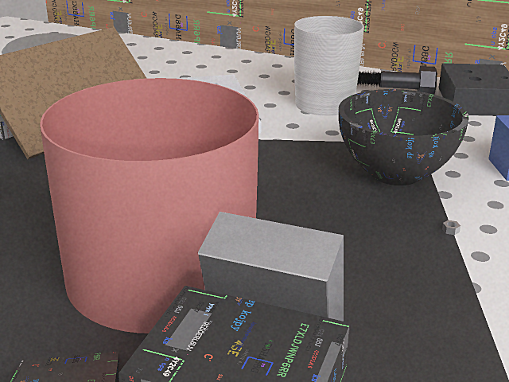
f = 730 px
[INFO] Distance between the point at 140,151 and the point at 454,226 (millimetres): 207mm
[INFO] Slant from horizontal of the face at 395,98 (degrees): 85°
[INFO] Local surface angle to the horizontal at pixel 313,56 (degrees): 88°
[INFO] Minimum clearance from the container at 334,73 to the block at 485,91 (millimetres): 83mm
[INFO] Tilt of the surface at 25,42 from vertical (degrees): 90°
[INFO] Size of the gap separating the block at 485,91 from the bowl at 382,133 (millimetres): 94mm
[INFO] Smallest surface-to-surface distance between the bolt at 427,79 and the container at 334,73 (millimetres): 7mm
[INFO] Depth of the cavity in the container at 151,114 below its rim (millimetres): 98mm
